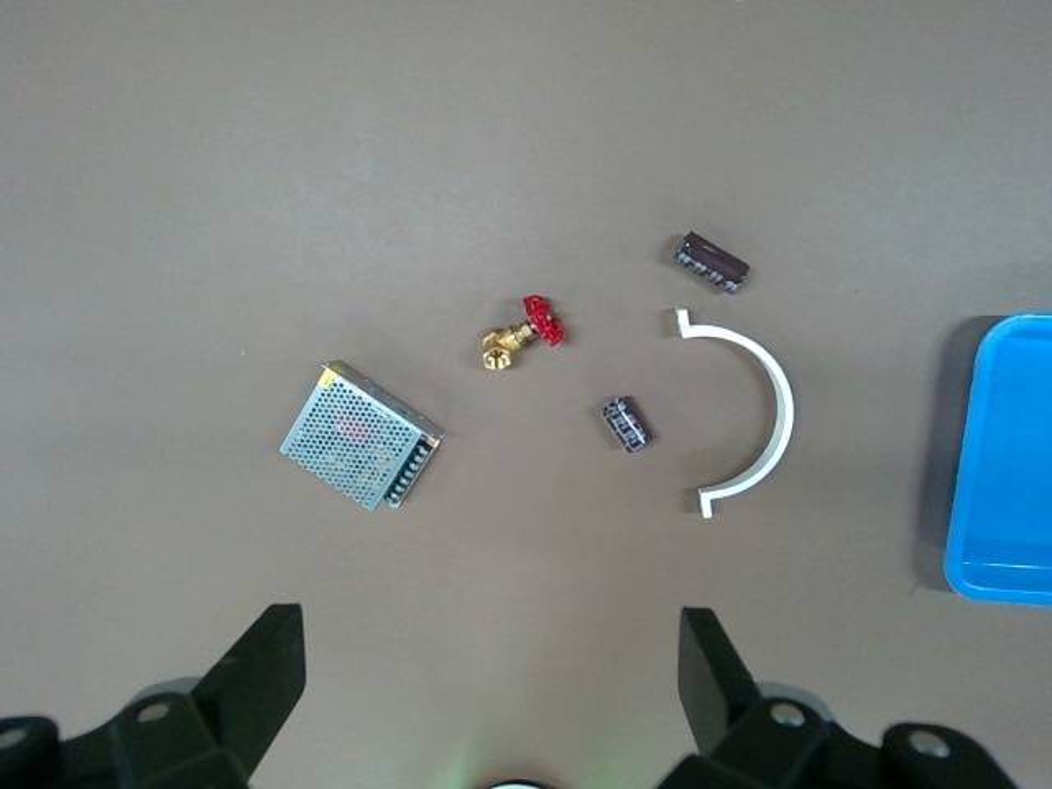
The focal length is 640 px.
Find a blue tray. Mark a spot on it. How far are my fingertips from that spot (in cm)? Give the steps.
Where the fingertips would meet: pixel (491, 642), depth: about 16.4 cm
Blue tray: pixel (998, 546), depth: about 59.8 cm
Ahead = object depth - fingertip depth = 59.8 - 16.4 = 43.4 cm
Right of the fingertips: about 45.3 cm
Down from the fingertips: about 7.5 cm
Straight-line distance = sqrt(ahead^2 + right^2 + down^2) = sqrt(43.4^2 + 45.3^2 + 7.5^2) = 63.2 cm
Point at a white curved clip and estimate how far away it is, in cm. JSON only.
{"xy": [768, 459], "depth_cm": 58.4}
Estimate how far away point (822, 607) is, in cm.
62.8
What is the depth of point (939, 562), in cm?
60.9
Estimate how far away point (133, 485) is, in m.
0.675
